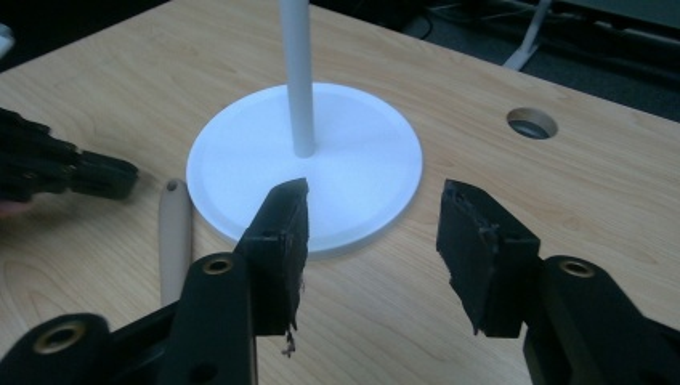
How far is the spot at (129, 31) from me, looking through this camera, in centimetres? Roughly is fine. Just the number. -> 49
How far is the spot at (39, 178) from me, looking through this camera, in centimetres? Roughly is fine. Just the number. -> 23
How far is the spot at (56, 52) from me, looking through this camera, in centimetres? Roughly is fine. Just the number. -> 45
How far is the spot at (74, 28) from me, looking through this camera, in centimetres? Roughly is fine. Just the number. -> 102
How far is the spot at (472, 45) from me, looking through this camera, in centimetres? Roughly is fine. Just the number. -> 160
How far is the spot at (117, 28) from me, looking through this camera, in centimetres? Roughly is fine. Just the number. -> 49
